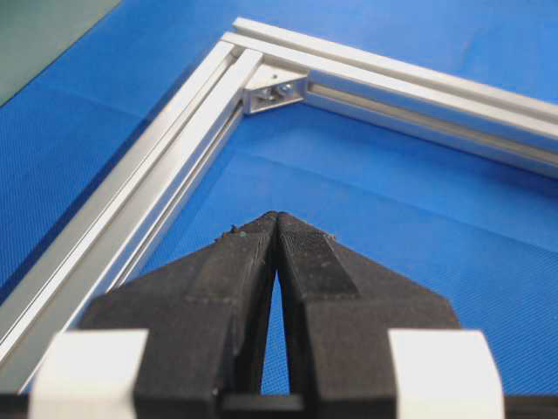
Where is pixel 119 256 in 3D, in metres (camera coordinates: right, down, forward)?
(-0.063, 0.021, 0.234)

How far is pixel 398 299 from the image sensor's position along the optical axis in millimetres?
75

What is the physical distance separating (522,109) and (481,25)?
0.141m

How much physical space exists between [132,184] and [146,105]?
9.3 centimetres

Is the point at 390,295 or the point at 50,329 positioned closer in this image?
the point at 390,295

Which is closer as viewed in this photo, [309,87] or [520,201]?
[520,201]

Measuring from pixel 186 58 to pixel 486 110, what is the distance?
193 millimetres

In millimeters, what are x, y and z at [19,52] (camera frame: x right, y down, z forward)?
(-164, -101, 363)

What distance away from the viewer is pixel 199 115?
0.303 m

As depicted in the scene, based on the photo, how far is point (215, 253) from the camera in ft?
0.333

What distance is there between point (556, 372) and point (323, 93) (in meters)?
0.197

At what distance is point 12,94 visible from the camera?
33.8 cm

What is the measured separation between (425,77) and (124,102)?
0.182 meters

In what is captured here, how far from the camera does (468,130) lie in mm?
323

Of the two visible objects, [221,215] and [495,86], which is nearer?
[221,215]

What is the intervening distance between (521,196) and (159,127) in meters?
0.202

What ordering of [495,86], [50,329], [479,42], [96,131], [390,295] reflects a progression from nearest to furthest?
1. [390,295]
2. [50,329]
3. [96,131]
4. [495,86]
5. [479,42]

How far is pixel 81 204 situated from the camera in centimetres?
28.5

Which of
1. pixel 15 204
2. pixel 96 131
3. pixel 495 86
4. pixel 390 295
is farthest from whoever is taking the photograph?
pixel 495 86

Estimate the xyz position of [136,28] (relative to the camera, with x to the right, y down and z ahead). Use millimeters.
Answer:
(-94, -126, 394)

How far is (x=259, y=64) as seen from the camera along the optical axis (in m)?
0.341

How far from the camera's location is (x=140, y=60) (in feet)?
1.211

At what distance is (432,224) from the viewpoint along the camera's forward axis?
29.1cm
